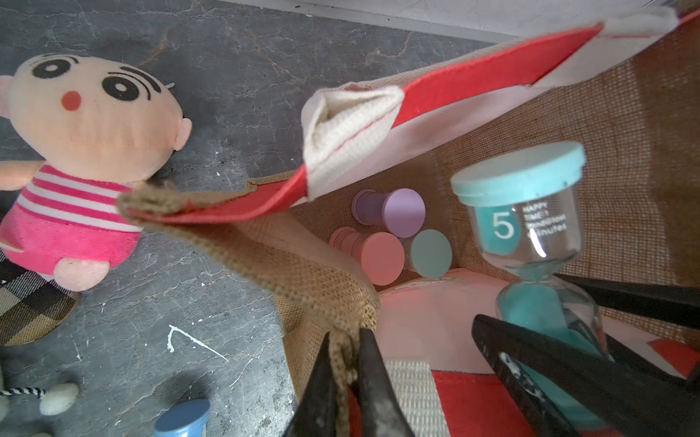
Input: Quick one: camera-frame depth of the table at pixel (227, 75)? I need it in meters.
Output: About 0.302 m from the camera.
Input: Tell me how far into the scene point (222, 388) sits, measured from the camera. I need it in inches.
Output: 10.1 in or so.
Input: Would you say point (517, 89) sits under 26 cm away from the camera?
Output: Yes
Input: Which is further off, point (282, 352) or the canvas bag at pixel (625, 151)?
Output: Point (282, 352), by depth.
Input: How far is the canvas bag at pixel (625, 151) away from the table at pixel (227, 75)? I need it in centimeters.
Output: My estimate is 37.1 cm.
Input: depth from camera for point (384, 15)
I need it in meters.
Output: Roughly 0.383 m from the viewpoint.
